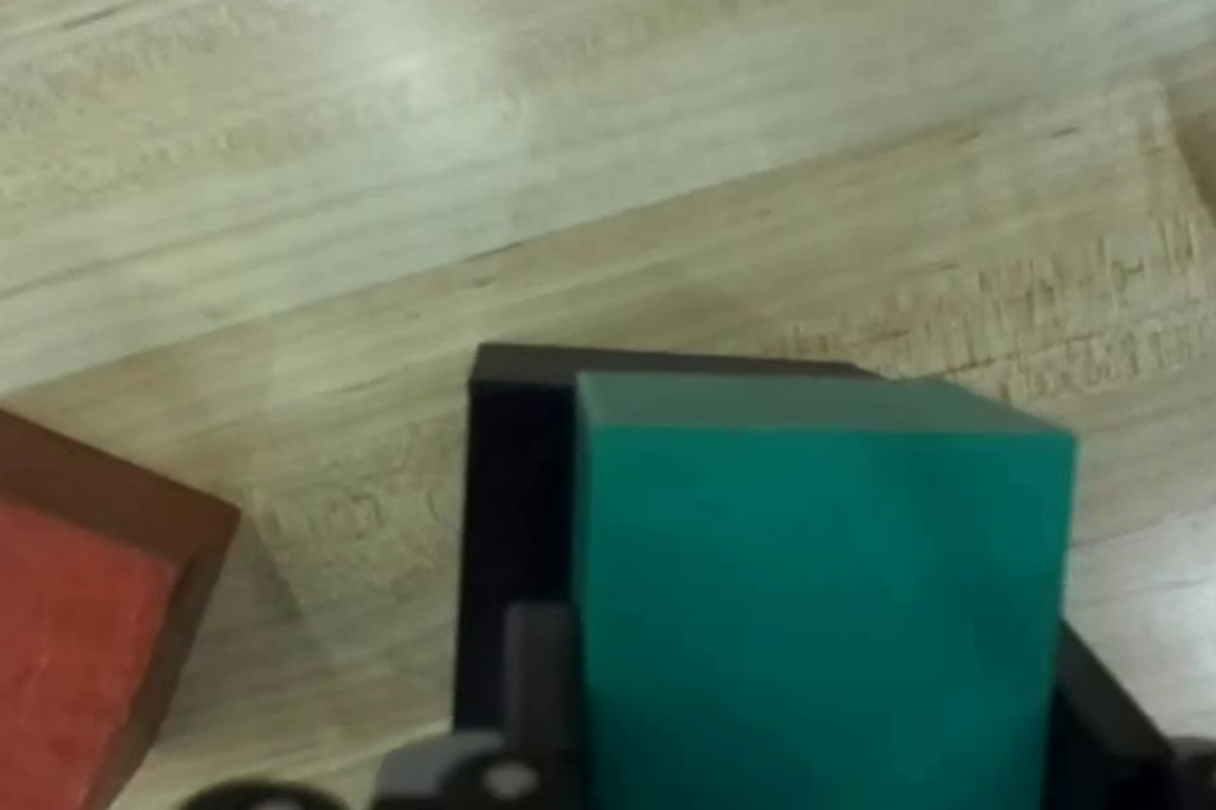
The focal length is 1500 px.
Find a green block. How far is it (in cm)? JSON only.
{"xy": [819, 511], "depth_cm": 14.5}
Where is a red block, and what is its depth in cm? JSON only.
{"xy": [27, 562], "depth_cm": 22.4}
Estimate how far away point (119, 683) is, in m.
0.23
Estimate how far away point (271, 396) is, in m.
0.27
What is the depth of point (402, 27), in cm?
25.7
